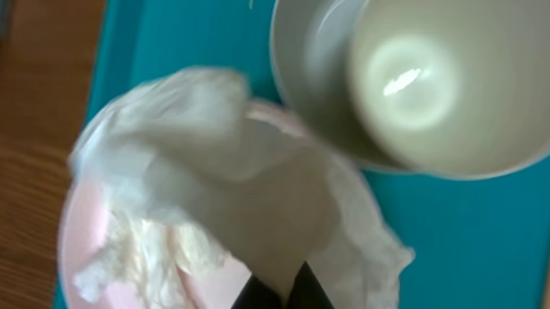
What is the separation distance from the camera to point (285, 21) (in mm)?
196

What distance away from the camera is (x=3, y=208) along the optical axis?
25.2cm

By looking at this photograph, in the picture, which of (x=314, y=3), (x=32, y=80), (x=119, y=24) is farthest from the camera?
(x=32, y=80)

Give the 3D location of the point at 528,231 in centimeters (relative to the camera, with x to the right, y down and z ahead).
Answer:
(14.2, 4.3, 20.4)

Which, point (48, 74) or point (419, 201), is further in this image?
point (48, 74)

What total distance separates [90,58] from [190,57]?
0.068m

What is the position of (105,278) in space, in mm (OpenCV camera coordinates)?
(-96, 70, 212)

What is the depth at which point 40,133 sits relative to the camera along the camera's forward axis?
246 millimetres

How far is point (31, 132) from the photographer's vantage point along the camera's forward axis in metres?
0.247

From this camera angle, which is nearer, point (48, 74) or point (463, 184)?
point (463, 184)

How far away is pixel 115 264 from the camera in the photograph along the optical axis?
0.703ft

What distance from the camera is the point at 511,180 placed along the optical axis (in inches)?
8.02

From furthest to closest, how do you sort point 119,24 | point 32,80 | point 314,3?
point 32,80 → point 119,24 → point 314,3

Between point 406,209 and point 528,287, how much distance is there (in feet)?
0.261

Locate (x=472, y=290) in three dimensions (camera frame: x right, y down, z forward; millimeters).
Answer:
(113, 78, 211)

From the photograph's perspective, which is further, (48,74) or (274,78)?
(48,74)

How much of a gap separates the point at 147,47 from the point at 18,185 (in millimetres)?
129

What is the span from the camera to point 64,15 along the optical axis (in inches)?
9.41

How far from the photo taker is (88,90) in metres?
0.238

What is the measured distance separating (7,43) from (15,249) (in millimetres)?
139

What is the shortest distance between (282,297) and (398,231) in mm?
158

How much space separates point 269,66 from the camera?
0.220 metres

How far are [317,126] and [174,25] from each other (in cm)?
11.1
